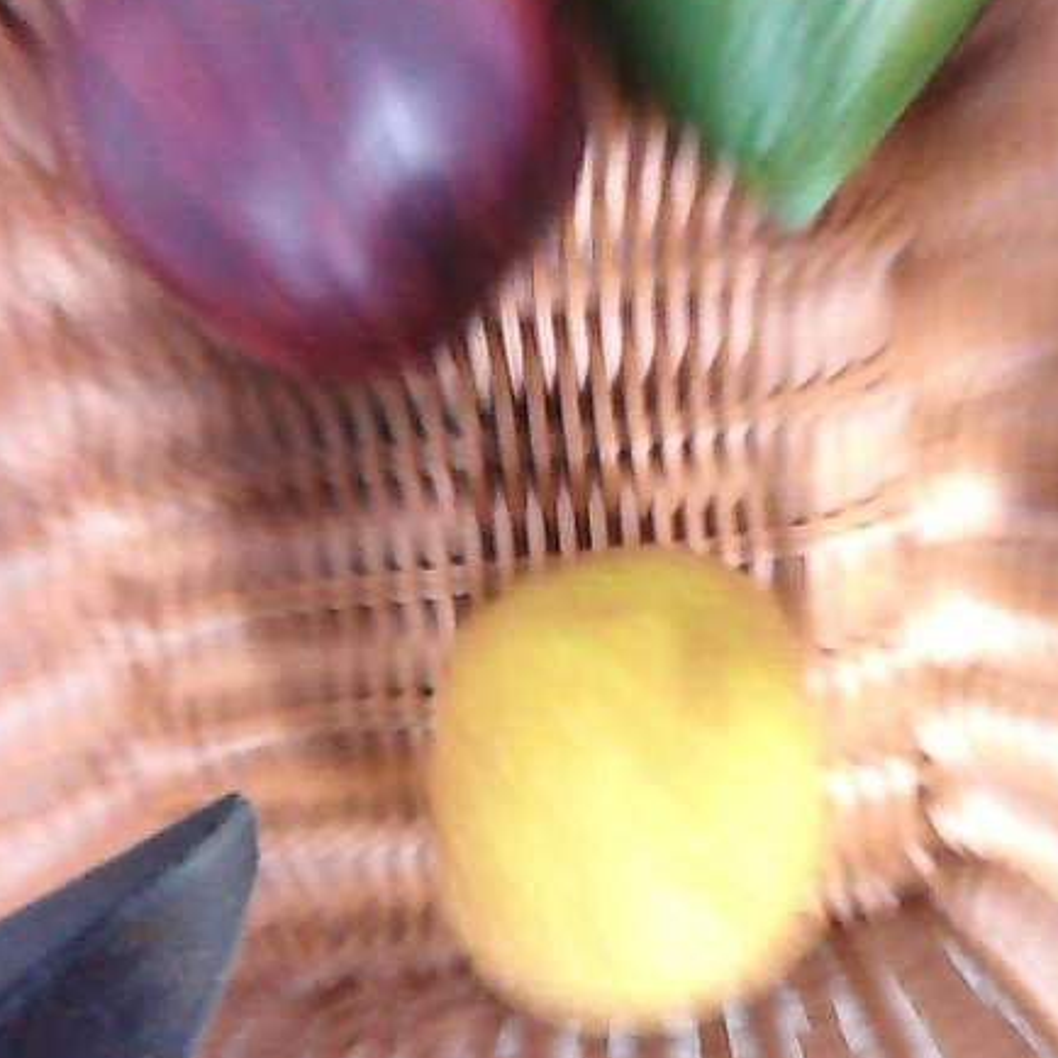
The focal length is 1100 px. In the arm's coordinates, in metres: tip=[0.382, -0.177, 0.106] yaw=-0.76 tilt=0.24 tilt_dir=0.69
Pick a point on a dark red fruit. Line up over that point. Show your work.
Dark red fruit: at (323, 149)
Where the gripper would land: (673, 769)
Error right in the image ≈ -0.036 m
Error up in the image ≈ 0.072 m
Image right, in the arm's axes = (cos(yaw), sin(yaw)) = (cos(-0.76), sin(-0.76)) = (0.725, -0.689)
Image up, in the arm's axes = (-sin(yaw), cos(yaw)) = (0.689, 0.725)
Move = error right · image right + error up · image up = -0.036 · (0.725, -0.689) + 0.072 · (0.689, 0.725) = (0.024, 0.077) m
New position = tip + move = (0.382, -0.177) + (0.024, 0.077) = (0.406, -0.100) m
Length of the move = √(0.024² + 0.077²) = 0.081 m
Lined up before the move (within 0.02 m)? 0.081 ≥ 0.02, so no
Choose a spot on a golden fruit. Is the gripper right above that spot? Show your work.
Golden fruit: at (630, 783)
Where the gripper would land: (673, 769)
Error right in the image ≈ -0.006 m
Error up in the image ≈ -0.001 m
Image right, in the arm's axes = (cos(yaw), sin(yaw)) = (cos(-0.76), sin(-0.76)) = (0.725, -0.689)
Image up, in the arm's axes = (-sin(yaw), cos(yaw)) = (0.689, 0.725)
Move = error right · image right + error up · image up = -0.006 · (0.725, -0.689) + (-0.001) · (0.689, 0.725) = (-0.005, 0.003) m
New position = tip + move = (0.382, -0.177) + (-0.005, 0.003) = (0.377, -0.174) m
Length of the move = √((-0.005)² + 0.003²) = 0.006 m
Lined up (within 0.02 m)? 0.006 < 0.02, so yes
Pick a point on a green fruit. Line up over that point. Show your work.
Green fruit: at (786, 49)
Where the gripper would land: (673, 769)
Error right in the image ≈ 0.013 m
Error up in the image ≈ 0.085 m
Image right, in the arm's axes = (cos(yaw), sin(yaw)) = (cos(-0.76), sin(-0.76)) = (0.725, -0.689)
Image up, in the arm's axes = (-sin(yaw), cos(yaw)) = (0.689, 0.725)
Move = error right · image right + error up · image up = 0.013 · (0.725, -0.689) + 0.085 · (0.689, 0.725) = (0.068, 0.053) m
New position = tip + move = (0.382, -0.177) + (0.068, 0.053) = (0.450, -0.124) m
Length of the move = √(0.068² + 0.053²) = 0.086 m
Lined up before the move (within 0.02 m)? 0.086 ≥ 0.02, so no
